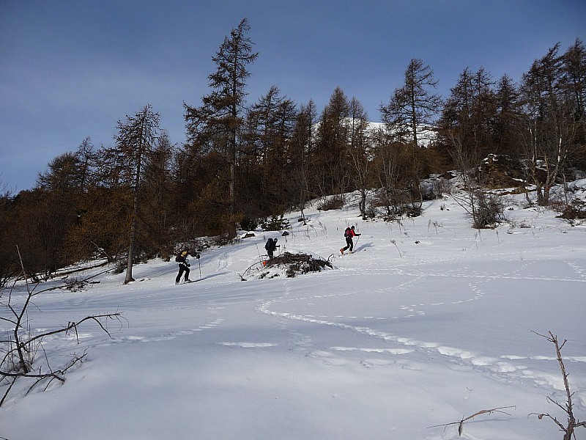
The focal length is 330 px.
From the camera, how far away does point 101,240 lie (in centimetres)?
1930

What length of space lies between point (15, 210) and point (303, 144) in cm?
2672

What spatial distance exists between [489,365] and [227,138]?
22275 millimetres

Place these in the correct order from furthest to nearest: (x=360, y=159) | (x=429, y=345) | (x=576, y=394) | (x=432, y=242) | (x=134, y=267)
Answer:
(x=360, y=159), (x=134, y=267), (x=432, y=242), (x=429, y=345), (x=576, y=394)

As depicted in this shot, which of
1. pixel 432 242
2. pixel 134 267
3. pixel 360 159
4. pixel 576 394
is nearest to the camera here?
pixel 576 394

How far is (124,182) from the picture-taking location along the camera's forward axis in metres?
17.4

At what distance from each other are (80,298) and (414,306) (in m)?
11.8

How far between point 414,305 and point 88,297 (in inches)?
459

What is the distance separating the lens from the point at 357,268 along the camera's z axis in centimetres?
1327

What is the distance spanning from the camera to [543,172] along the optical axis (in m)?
26.2

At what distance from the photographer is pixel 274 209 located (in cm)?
3084

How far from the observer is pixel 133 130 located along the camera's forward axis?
56.9ft

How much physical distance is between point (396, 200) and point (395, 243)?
8153 millimetres

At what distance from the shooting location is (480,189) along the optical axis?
755 inches

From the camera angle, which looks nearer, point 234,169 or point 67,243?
point 67,243

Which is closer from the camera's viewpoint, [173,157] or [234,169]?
[234,169]

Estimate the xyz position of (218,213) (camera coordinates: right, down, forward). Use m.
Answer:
(-5.30, -0.50, 23.38)

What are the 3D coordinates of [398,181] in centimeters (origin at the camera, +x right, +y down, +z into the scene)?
(851, -311, 2658)

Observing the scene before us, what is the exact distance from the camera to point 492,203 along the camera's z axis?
19.0 meters

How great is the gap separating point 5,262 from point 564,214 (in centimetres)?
2985

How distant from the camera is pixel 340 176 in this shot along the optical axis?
111 ft

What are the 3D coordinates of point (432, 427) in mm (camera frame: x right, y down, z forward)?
(745, 1108, 1751)

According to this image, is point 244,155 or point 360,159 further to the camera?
point 360,159
